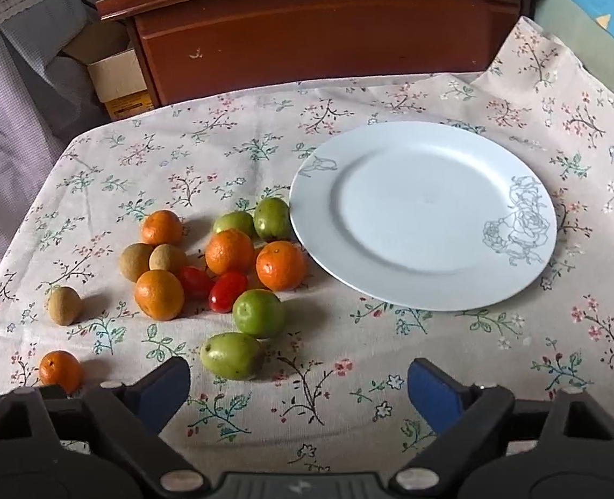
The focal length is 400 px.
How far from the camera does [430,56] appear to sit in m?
0.405

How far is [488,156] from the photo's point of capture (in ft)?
1.044

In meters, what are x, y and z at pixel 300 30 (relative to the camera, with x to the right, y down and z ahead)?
(-0.006, -0.235, 0.384)

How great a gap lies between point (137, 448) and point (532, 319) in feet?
0.781

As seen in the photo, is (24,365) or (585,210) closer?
(24,365)

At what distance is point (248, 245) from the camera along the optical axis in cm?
26.2

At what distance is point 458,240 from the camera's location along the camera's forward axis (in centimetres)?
26.9

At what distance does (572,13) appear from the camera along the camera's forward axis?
0.284 metres

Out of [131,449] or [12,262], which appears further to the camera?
[12,262]

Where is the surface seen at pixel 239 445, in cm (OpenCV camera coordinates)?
(-3.6, 10.4, 19.2)

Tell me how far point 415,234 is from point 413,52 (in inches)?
9.83

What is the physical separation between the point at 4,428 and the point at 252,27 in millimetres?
422

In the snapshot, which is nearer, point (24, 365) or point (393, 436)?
point (393, 436)

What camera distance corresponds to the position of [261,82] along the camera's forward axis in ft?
1.420

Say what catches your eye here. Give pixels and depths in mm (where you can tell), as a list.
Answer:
- green fruit (231, 355): 207 mm
- floral tablecloth (412, 354)
- empty white plate (422, 214): 290 mm
- brown wooden cabinet (320, 31): 387 mm

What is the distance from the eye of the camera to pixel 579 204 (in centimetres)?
28.6

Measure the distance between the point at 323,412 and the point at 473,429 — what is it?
14.4 centimetres

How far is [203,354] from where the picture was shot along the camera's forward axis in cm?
21.5
